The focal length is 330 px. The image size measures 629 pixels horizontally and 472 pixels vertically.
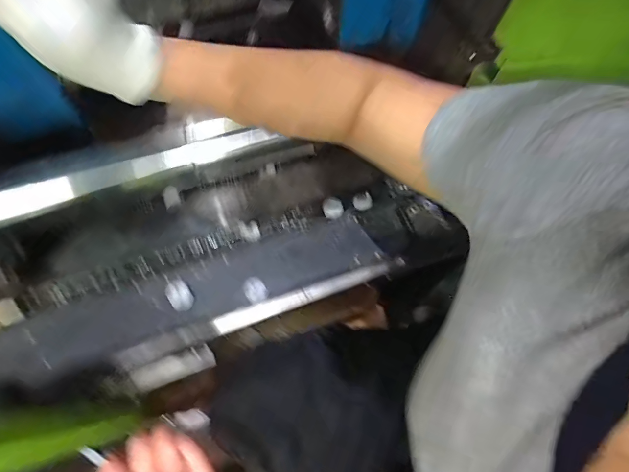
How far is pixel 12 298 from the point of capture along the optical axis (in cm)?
45.6

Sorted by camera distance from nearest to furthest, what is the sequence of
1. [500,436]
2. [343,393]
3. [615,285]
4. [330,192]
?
[615,285] → [500,436] → [343,393] → [330,192]

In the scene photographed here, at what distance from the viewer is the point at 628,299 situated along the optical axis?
0.154m

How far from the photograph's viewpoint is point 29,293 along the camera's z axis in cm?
46.7

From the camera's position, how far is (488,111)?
8.29 inches

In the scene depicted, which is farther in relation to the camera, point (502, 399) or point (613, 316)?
point (502, 399)

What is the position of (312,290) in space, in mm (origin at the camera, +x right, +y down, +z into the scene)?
(-3, 66, 405)

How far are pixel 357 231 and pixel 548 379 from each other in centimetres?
35.4

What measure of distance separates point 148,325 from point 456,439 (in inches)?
15.95

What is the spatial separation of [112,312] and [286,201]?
0.970ft

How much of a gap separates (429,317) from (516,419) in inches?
9.83

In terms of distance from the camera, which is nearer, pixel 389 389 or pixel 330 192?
pixel 389 389

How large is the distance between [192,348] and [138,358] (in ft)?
0.189

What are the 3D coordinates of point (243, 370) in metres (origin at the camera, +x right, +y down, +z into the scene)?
(-0.090, 0.172, 0.425)

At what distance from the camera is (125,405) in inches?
15.16

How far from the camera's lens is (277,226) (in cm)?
51.2

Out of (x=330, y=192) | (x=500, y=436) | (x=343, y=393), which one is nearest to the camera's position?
(x=500, y=436)

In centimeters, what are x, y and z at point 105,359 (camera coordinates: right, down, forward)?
(-23.2, 13.7, 37.1)

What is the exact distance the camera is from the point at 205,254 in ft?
1.650

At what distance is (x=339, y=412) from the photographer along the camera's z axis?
1.417 ft

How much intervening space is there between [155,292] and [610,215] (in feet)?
1.638

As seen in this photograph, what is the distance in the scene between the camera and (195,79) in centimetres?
25.8

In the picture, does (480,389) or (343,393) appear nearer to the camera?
(480,389)
